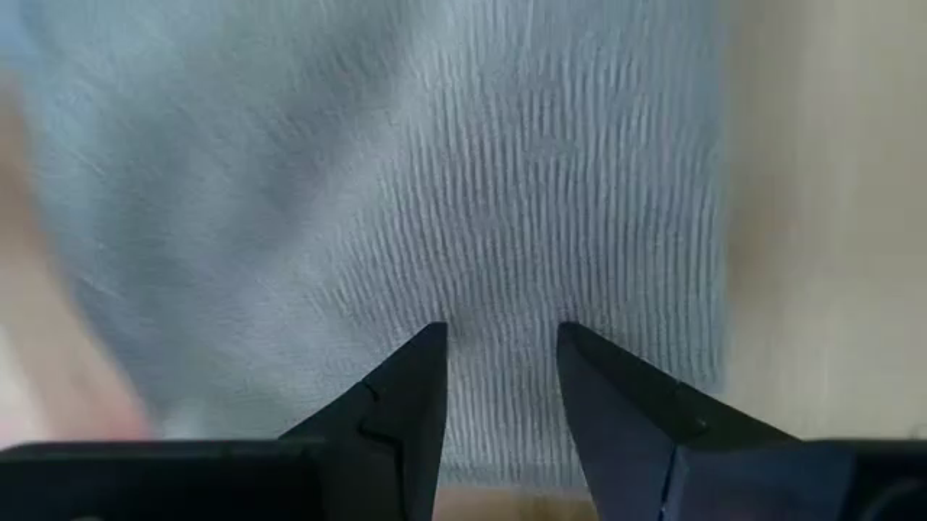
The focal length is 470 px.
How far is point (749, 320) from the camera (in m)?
0.108
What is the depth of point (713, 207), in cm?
10.0
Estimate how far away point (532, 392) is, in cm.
11.7
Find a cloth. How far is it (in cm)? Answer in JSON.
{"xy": [342, 171], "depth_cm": 10.4}
